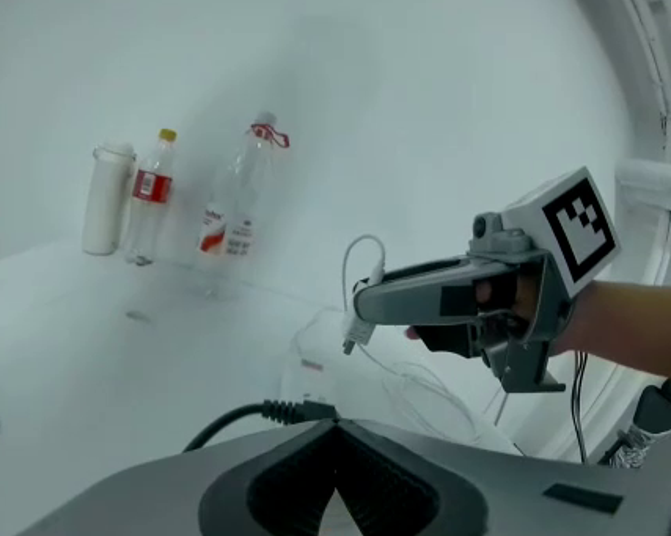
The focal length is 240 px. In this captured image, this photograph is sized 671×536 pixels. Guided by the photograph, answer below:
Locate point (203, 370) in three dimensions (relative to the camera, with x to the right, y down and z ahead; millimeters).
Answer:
(-136, 101, 208)

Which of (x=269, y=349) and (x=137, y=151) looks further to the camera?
(x=137, y=151)

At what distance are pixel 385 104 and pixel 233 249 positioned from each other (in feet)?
1.424

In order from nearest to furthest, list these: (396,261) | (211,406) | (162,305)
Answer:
(211,406), (162,305), (396,261)

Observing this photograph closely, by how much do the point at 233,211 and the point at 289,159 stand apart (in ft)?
0.562

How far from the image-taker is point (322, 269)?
521 millimetres

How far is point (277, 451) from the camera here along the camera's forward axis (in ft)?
0.215

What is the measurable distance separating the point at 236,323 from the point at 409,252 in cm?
42.4

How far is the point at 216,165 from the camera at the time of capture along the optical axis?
1.329ft

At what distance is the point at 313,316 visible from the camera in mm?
467

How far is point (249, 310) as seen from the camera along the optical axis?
38.1 cm

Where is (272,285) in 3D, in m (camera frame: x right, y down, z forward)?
(-0.135, 0.036, 0.500)

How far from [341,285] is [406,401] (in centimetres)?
30.2

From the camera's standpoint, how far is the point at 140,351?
0.190 meters

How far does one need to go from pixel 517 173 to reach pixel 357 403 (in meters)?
0.787

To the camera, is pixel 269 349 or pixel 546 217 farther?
pixel 269 349

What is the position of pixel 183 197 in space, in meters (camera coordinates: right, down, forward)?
(-0.283, -0.140, 0.399)

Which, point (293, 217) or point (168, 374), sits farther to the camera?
point (293, 217)

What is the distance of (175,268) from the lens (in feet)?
1.380

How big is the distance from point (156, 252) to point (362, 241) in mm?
429

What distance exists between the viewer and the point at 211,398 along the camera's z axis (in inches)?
7.03

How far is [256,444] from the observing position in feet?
0.231

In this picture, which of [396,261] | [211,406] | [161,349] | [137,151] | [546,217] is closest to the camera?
[546,217]
